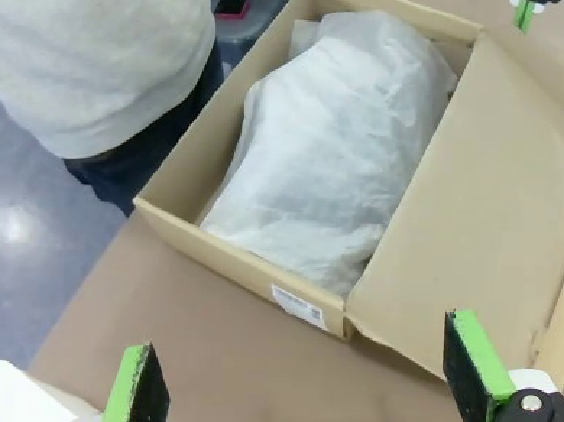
depth of point 396,122 (centimeters) ... 50.2
more distant of point 289,139 / point 372,323 ... point 289,139
point 109,91 range from camera (centimeters) ... 64.9
camera-to-point 64,408 distance (centimeters) ... 36.5
less depth (point 556,341 vs point 327,26) ... point 556,341
3D distance between point 109,91 and point 396,122 (centimeters) ... 37.6
